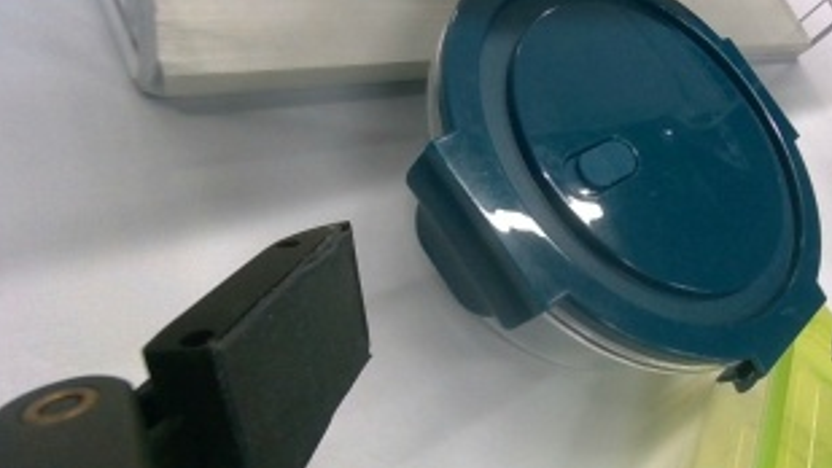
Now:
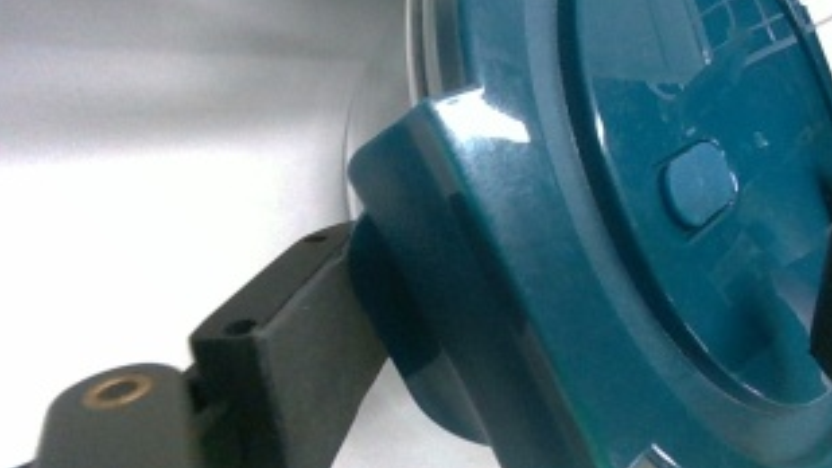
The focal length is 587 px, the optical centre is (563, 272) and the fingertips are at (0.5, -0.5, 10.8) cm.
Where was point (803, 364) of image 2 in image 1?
[713, 272]
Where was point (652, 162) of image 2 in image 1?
[568, 155]
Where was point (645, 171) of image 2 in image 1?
[562, 160]
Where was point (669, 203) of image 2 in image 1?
[582, 175]
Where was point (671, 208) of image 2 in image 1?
[584, 178]
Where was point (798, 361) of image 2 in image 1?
[708, 270]
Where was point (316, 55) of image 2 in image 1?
[403, 138]
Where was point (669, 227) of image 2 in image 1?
[581, 188]
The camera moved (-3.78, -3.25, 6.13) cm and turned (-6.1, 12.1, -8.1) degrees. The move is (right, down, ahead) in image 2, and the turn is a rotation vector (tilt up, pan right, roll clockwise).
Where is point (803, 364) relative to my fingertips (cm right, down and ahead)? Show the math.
In image 1: (713, 272)
Lens distortion: small
Without the rotation = (713, 272) rotated by (6.1, -12.1, 8.1) degrees = (589, 222)
Disparity in x = 589 - 803 = -214 px
Pixels from centre = 589 - 563 = 26 px
Depth = (focal length × move right - pixels from centre × move ahead) / disparity = (587 × (-3.78) - 26 × 6.13) / (-214) = (-2218.86 - 159.38) / (-214) = -2378.24 / (-214) = 11.1 cm
Right of the camera = (x - centre x) × depth / focal length = (803 - 563) × 11.1 / 587 = 4.5 cm
Down from the camera = (y - centre y) × depth / focal length = (364 - 272) × 11.1 / 587 = 1.7 cm
Offset = (right, down, depth) - fingertips = (4.5, 1.7, 11.1) - (0.5, -0.5, 10.8) = (4.0, 2.2, 0.3) cm
Between the fingers? no
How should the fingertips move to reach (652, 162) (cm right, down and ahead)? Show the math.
In image 1: (568, 155)
Lens distortion: small
Without the rotation = (568, 155) rotated by (6.1, -12.1, 8.1) degrees = (463, 79)
Disparity in x = 463 - 652 = -189 px
Pixels from centre = 463 - 563 = -100 px
Depth = (focal length × move right - pixels from centre × move ahead) / disparity = (587 × (-3.78) - (-100) × 6.13) / (-189) = (-2218.86 - (-613)) / (-189) = -1605.86 / (-189) = 8.5 cm
Right of the camera = (x - centre x) × depth / focal length = (652 - 563) × 8.5 / 587 = 1.3 cm
Down from the camera = (y - centre y) × depth / focal length = (162 - 272) × 8.5 / 587 = -1.6 cm
Offset = (right, down, depth) - fingertips = (1.3, -1.6, 8.5) - (0.5, -0.5, 10.8) = (0.8, -1.1, -2.3) cm
Between the fingers? maybe
